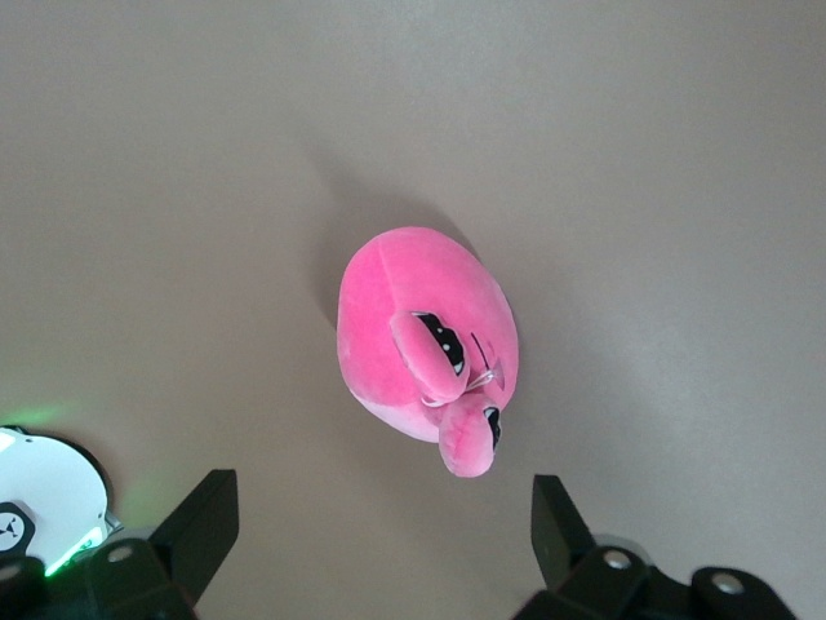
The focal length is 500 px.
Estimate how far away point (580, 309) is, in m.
0.47
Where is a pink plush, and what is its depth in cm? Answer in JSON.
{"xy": [429, 345], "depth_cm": 30.8}
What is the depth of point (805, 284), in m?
0.44
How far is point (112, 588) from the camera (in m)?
0.09
